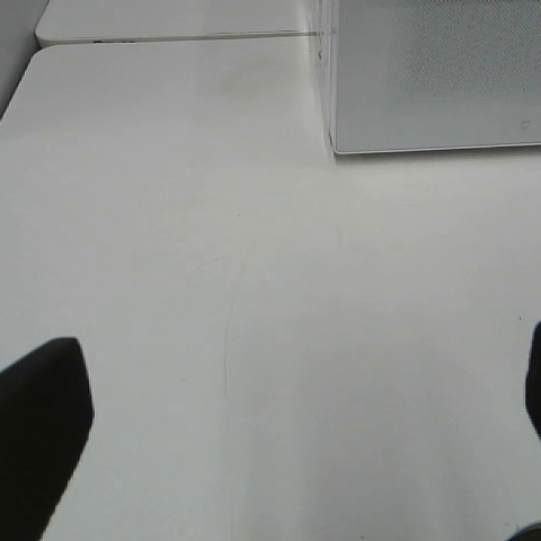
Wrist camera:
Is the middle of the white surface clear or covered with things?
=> The middle of the white surface is clear.
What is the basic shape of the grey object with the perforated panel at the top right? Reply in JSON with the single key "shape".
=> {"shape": "boxy"}
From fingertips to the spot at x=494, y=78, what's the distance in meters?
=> 0.424
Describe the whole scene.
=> A white surface with a few faint scratches fills most of the view, with another white surface behind it. A grey, boxy object with a perforated panel stands at the top right. Black gripper fingers show at the left and right edges, and part of a dark rounded thing is in the bottom right corner.
